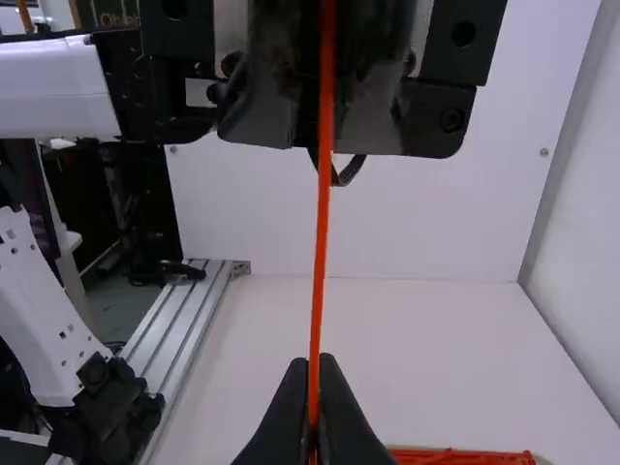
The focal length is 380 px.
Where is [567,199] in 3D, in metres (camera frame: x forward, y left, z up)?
(0.737, -0.502, 0.074)

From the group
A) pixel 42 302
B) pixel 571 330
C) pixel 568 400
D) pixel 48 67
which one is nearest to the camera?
pixel 48 67

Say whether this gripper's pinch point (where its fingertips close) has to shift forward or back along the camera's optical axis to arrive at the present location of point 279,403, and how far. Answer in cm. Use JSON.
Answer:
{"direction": "back", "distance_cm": 2.6}

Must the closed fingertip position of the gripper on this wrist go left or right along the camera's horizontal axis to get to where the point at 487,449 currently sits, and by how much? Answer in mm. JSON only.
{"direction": "right", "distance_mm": 246}

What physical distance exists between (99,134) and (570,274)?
0.807 m

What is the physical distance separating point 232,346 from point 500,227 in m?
0.606

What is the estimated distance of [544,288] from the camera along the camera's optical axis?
2.623 feet

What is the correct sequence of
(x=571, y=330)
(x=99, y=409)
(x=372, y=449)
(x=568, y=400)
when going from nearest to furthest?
1. (x=372, y=449)
2. (x=99, y=409)
3. (x=568, y=400)
4. (x=571, y=330)

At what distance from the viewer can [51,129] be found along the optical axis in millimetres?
224

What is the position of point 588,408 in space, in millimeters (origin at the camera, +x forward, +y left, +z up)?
(585, -432, -267)

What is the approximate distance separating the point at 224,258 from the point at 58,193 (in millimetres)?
1344

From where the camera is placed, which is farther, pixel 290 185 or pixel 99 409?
pixel 290 185

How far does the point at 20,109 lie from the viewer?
0.224 meters

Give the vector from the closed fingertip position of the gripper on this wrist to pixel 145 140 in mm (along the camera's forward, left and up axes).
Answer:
(112, 91, 87)

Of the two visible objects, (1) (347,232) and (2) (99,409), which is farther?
(1) (347,232)

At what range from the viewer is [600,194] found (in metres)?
0.649

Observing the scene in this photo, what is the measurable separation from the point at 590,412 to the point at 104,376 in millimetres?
686

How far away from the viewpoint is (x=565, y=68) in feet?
2.171

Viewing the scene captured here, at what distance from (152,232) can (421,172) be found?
158.9cm

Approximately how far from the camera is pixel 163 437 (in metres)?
0.539

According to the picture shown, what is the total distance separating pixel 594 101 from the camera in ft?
2.199

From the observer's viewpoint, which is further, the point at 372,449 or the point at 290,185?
the point at 290,185

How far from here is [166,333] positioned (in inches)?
26.81

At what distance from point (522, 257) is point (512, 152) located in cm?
24.8

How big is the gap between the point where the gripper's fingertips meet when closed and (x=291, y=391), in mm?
23

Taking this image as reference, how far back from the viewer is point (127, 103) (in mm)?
197

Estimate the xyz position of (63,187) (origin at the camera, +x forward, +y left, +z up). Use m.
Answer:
(1.791, 1.179, 0.236)
